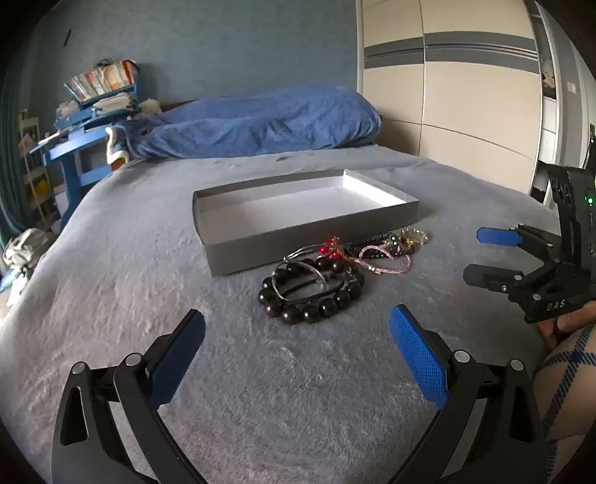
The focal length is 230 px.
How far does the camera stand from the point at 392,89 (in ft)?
4.744

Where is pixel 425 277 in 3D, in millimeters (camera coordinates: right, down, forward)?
(129, 32, 206)

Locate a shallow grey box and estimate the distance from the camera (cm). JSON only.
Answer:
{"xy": [309, 238], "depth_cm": 23.5}

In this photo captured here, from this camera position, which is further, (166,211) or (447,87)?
(447,87)

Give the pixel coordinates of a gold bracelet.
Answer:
[417, 235]

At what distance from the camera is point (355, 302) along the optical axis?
182mm

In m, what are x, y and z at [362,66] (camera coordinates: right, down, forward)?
(0.617, -1.724, 1.639)

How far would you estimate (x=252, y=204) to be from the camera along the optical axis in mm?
369

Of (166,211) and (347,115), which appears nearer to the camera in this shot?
(166,211)

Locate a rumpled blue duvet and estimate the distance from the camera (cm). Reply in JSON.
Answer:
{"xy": [261, 123], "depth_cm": 96.6}

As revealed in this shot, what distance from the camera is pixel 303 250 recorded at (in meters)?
0.238

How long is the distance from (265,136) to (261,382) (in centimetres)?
104.5

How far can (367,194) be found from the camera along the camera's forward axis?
400mm

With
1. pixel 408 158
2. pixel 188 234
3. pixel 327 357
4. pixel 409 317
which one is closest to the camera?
pixel 409 317

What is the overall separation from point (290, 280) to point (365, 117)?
1.111m

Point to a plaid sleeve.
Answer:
(570, 357)

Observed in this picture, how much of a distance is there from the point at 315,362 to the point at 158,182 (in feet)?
2.072

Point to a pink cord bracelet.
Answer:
[387, 271]

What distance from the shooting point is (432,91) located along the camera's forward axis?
1113 mm

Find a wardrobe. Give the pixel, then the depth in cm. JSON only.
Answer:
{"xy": [466, 93], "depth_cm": 88.7}

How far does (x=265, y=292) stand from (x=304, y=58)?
2.096 metres

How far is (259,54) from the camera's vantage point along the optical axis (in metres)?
1.347

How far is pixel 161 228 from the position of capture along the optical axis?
0.306 m
